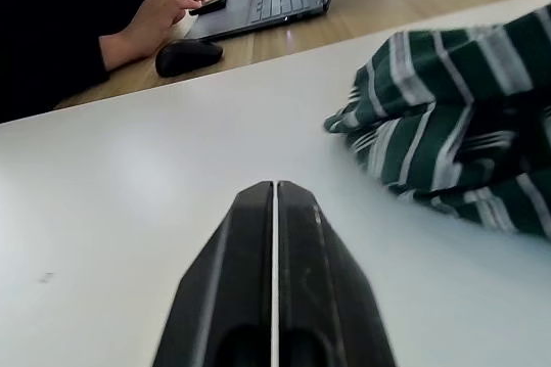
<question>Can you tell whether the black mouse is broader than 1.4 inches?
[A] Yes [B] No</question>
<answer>A</answer>
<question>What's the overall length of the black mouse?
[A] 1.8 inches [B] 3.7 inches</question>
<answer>B</answer>
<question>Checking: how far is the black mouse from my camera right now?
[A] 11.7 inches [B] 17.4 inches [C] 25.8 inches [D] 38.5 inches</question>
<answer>B</answer>
